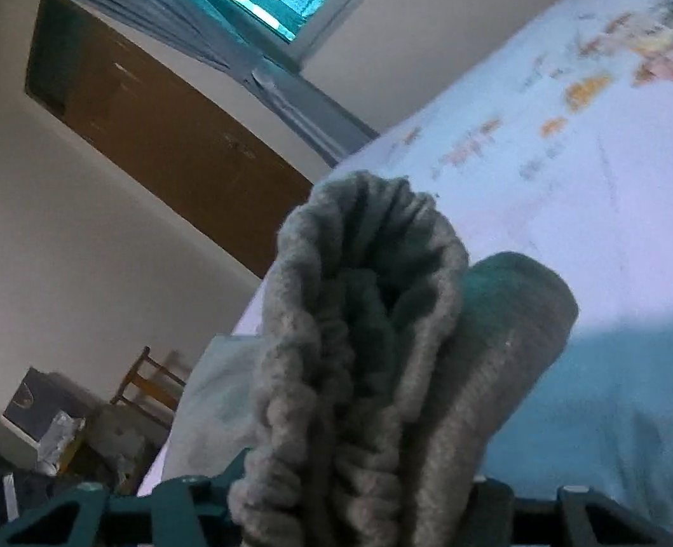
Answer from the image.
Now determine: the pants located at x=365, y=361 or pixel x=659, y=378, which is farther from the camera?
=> pixel x=659, y=378
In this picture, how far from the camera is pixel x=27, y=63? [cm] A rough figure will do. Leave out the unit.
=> 217
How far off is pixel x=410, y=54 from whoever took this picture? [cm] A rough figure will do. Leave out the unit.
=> 161
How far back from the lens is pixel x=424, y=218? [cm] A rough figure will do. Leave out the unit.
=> 10
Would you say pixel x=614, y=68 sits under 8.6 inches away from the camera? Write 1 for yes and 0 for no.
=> 0
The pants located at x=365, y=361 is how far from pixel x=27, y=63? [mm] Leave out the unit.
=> 3048
